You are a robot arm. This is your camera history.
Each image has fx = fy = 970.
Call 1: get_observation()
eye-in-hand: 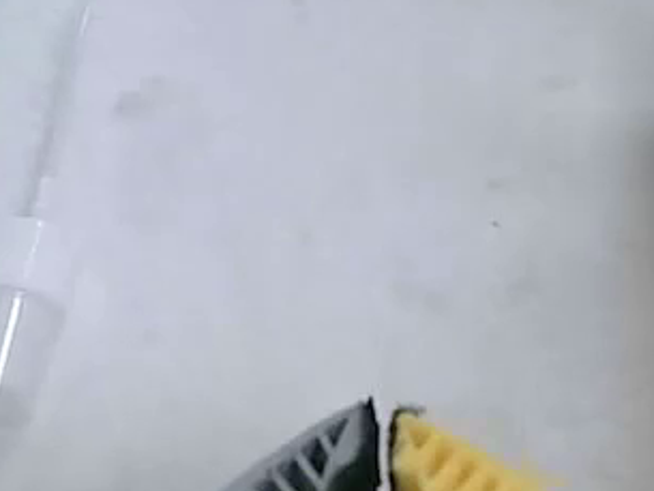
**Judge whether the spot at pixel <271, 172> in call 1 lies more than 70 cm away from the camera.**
No.

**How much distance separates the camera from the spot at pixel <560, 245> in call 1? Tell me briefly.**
26.7 cm from the camera.

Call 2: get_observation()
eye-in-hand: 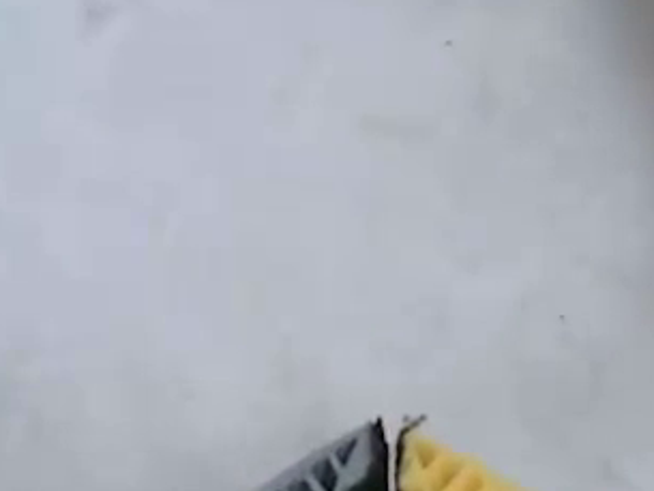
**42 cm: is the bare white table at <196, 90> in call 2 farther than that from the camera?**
No.

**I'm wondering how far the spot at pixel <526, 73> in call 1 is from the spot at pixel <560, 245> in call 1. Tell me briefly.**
Approximately 7.2 cm.

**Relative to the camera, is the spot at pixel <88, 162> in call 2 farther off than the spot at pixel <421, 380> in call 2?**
Yes.

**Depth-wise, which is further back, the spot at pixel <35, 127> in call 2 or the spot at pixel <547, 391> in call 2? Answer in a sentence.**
The spot at pixel <35, 127> in call 2 sits farther back.

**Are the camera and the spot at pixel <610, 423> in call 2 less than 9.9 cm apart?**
No.

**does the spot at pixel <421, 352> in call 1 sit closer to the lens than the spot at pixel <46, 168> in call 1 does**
Yes.

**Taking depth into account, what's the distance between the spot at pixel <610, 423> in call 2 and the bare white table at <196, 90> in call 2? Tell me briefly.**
Around 13.1 cm, point to point.

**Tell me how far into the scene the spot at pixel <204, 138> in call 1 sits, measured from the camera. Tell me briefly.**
Maybe 31.7 cm.

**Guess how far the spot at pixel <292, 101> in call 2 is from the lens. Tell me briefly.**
23.3 cm.

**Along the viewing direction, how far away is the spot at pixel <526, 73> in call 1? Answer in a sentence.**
It's roughly 31.2 cm from the lens.

